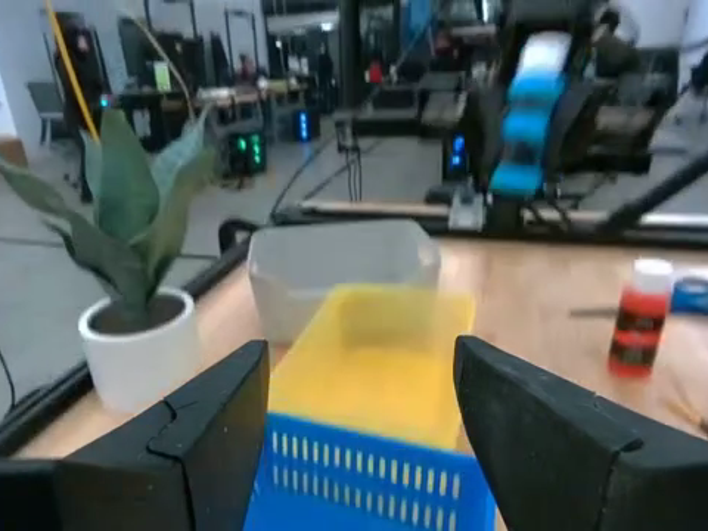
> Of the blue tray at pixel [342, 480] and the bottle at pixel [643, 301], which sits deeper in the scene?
The bottle
